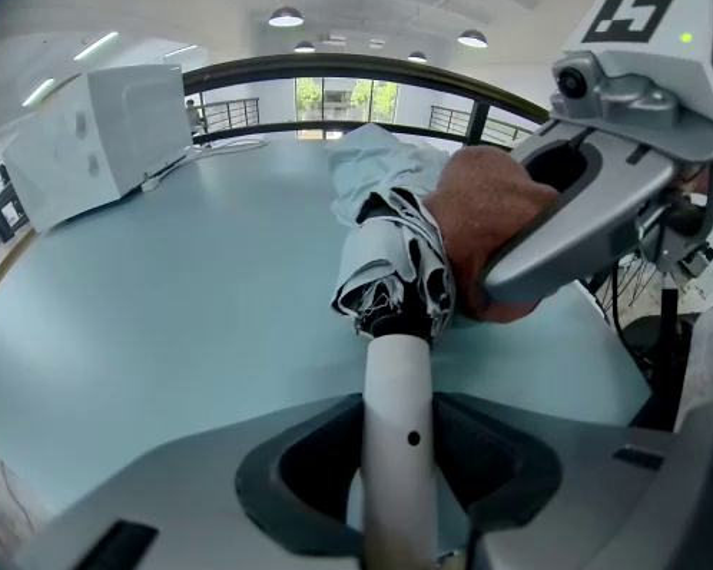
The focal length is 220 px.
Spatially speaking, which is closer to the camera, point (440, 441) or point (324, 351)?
point (440, 441)

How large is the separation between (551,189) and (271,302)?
0.185m

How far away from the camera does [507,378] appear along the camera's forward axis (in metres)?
0.111

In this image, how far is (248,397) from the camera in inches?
4.37

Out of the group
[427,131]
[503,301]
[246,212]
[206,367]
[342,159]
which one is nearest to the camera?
[503,301]

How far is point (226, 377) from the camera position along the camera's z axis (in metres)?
0.119

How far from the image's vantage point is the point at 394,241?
0.343 ft

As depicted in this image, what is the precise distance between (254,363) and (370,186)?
0.149 meters

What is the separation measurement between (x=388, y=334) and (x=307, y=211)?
20.6cm

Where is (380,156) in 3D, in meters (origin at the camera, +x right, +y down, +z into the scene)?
(0.017, -0.110, 0.169)

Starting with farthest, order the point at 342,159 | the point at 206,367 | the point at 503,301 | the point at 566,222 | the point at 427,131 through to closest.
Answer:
the point at 427,131 → the point at 342,159 → the point at 206,367 → the point at 503,301 → the point at 566,222

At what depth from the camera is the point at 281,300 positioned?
0.526ft

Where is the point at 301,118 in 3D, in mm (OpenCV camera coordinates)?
(-1563, -4248, 4808)

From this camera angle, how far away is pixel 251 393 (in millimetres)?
113

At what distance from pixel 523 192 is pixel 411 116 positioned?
631.6cm

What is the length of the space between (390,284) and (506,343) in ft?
0.343

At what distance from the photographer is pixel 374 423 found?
3.27 inches

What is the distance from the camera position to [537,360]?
0.387 feet

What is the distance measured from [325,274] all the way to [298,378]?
87mm

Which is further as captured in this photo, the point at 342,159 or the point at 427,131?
the point at 427,131

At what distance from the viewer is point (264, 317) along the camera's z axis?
0.150 metres

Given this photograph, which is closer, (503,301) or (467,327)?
(503,301)

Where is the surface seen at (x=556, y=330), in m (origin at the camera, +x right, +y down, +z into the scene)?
(0.167, 0.039, 0.134)
